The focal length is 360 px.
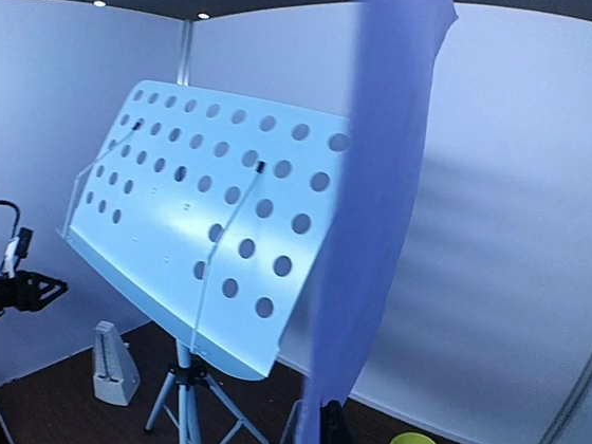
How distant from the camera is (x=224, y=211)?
364 millimetres

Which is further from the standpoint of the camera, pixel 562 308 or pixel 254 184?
pixel 562 308

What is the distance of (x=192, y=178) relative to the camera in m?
0.394

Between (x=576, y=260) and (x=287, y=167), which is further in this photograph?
(x=576, y=260)

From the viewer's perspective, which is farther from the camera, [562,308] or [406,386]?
[406,386]

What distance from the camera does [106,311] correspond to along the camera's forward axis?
3.204ft

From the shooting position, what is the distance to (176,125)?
0.428 metres

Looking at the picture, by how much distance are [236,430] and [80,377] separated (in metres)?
0.441

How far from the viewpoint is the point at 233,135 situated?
38.4 cm

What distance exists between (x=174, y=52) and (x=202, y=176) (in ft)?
2.525

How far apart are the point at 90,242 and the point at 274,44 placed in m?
0.595

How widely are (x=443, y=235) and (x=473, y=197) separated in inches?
3.88

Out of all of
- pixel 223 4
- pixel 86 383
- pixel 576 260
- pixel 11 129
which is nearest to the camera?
pixel 576 260

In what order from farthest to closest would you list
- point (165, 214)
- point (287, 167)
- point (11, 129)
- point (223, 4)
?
1. point (223, 4)
2. point (11, 129)
3. point (165, 214)
4. point (287, 167)

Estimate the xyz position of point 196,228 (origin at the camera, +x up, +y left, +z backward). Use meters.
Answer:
(-0.007, 0.107, -0.375)

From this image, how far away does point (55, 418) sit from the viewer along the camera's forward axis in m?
0.617

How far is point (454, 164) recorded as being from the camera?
641mm

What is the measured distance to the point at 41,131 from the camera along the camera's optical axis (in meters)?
0.698

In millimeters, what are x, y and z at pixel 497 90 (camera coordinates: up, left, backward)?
(246, -372, -563)

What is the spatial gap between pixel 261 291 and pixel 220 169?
0.140 meters

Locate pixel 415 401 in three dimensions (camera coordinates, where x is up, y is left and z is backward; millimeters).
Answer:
(-435, -286, -760)

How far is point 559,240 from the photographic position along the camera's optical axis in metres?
0.539

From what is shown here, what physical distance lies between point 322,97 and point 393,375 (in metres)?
0.659
